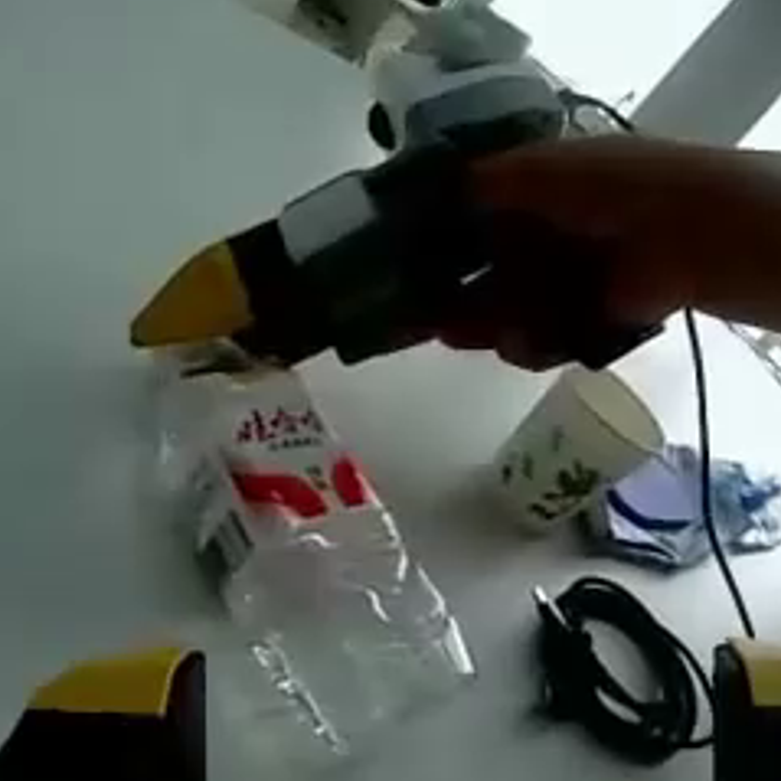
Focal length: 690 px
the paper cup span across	5.5cm
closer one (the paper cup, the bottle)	the bottle
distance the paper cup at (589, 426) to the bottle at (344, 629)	17.2cm
